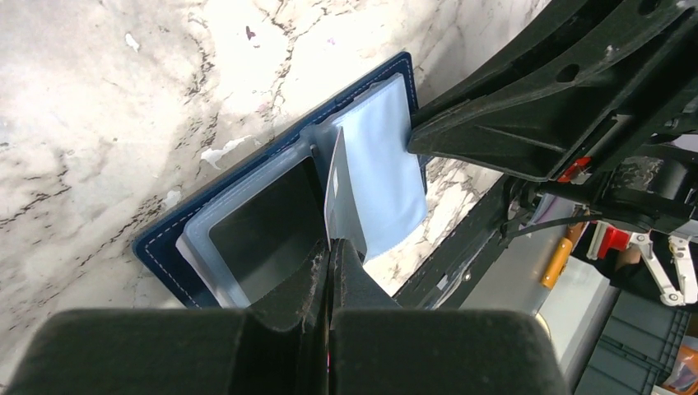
Is the wallet near 314,197 leftward or rightward of the gripper?
A) left B) right

A) left

find the forward offset of the wallet near 314,197 from the fingertips along the approach axis
A) 5.2 cm B) 1.7 cm C) 0.9 cm D) 2.9 cm

D) 2.9 cm

